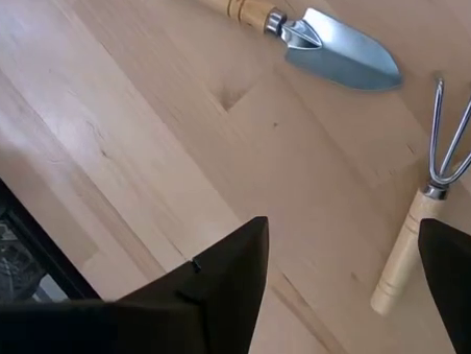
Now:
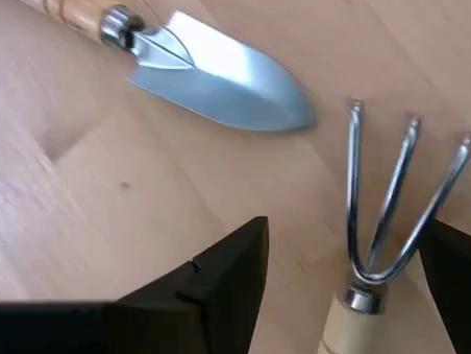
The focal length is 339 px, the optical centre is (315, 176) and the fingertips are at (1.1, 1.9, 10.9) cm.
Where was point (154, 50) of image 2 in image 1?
[296, 37]
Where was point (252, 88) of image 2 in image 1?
[363, 62]
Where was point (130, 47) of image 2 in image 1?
[280, 35]
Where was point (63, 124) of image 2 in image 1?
[231, 86]
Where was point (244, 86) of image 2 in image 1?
[357, 60]
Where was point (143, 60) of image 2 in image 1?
[289, 43]
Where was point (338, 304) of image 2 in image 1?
[420, 193]
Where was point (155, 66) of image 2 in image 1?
[297, 47]
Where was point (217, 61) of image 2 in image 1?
[338, 43]
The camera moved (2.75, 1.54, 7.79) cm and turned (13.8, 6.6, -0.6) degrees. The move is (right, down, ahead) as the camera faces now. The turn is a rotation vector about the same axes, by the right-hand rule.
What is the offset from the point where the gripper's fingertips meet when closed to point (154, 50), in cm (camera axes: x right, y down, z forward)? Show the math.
Match in image 1: (296, 37)
Lens distortion: small
Corrected for the turn = (296, 37) rotated by (-13.8, -6.6, 0.6) degrees = (260, 124)
Parallax in x = 260 - 154 = 106 px
Pixels from centre = 260 - 315 = -55 px
Depth = (focal length * move right - pixels from centre * move ahead) / parallax = (339 * 2.75 - (-55) * 7.79) / 106 = (932.25 - (-428.45)) / 106 = 1360.7 / 106 = 12.8 cm
Right of the camera = (x - centre x) * depth / focal length = (154 - 315) * 12.8 / 339 = -6.1 cm
Down from the camera = (y - centre y) * depth / focal length = (50 - 176) * 12.8 / 339 = -4.8 cm
Offset = (right, down, depth) - fingertips = (-6.1, -4.8, 12.8) - (1.1, 1.9, 10.9) = (-7.2, -6.7, 1.9) cm
Between the fingers? no
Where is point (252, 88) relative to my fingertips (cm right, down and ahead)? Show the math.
Match in image 1: (363, 62)
Lens distortion: small
Corrected for the turn = (363, 62) rotated by (-13.8, -6.6, 0.6) degrees = (323, 149)
Parallax in x = 323 - 252 = 71 px
Pixels from centre = 323 - 315 = 8 px
Depth = (focal length * move right - pixels from centre * move ahead) / parallax = (339 * 2.75 - 8 * 7.79) / 71 = (932.25 - 62.32) / 71 = 869.93 / 71 = 12.3 cm
Right of the camera = (x - centre x) * depth / focal length = (252 - 315) * 12.3 / 339 = -2.3 cm
Down from the camera = (y - centre y) * depth / focal length = (88 - 176) * 12.3 / 339 = -3.2 cm
Offset = (right, down, depth) - fingertips = (-2.3, -3.2, 12.3) - (1.1, 1.9, 10.9) = (-3.4, -5.1, 1.4) cm
Between the fingers? no
